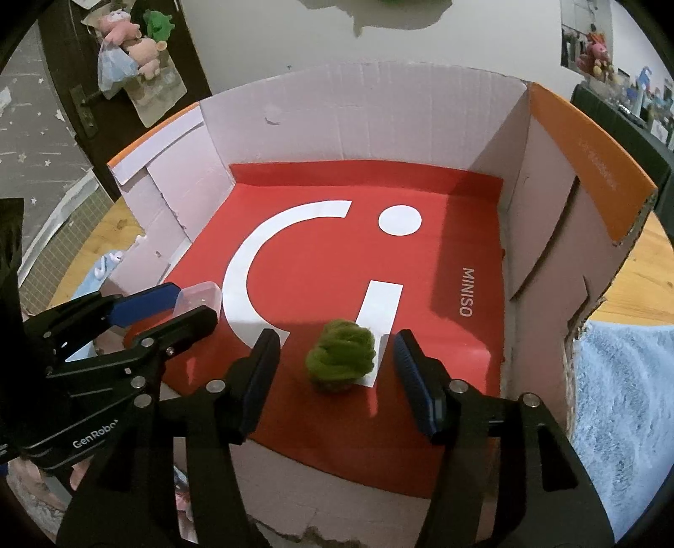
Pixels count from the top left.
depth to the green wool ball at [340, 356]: 102 millimeters.
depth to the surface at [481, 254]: 153 millimeters.
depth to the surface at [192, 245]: 217 millimeters.
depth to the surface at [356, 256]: 174 millimeters.
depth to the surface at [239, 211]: 233 millimeters.
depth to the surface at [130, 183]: 149 millimeters.
